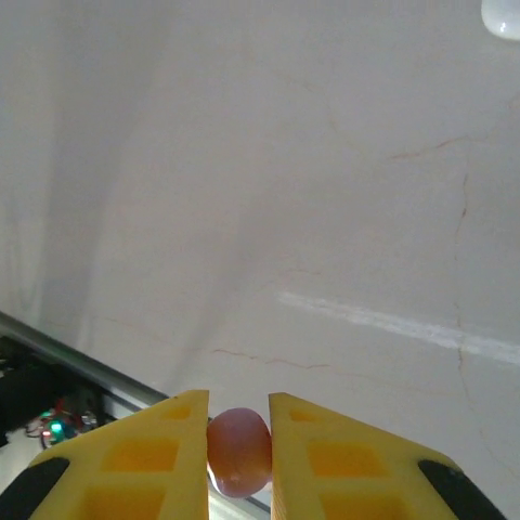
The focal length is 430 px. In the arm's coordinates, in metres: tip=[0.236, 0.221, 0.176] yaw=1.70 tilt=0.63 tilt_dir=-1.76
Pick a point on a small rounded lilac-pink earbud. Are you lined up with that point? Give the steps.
Small rounded lilac-pink earbud: pixel (238, 449)
Where the gripper would land if lowered straight down: (242, 412)
Error right in the image: about 0.005 m
Error up in the image: about -0.002 m
Image right, in the arm's axes = (cos(yaw), sin(yaw)) = (cos(1.70), sin(1.70)) = (-0.129, 0.992)
Image up, in the arm's axes = (-sin(yaw), cos(yaw)) = (-0.992, -0.129)
Move = error right * image right + error up * image up = 0.005 * (-0.129, 0.992) + (-0.002) * (-0.992, -0.129) = (0.001, 0.005) m
Goal = tip + move = (0.236, 0.221) + (0.001, 0.005) = (0.237, 0.226) m
Length of the move = sqrt(0.001^2 + 0.005^2) = 0.005 m
Lined up (within 0.02 m)? 0.005 < 0.02, so yes
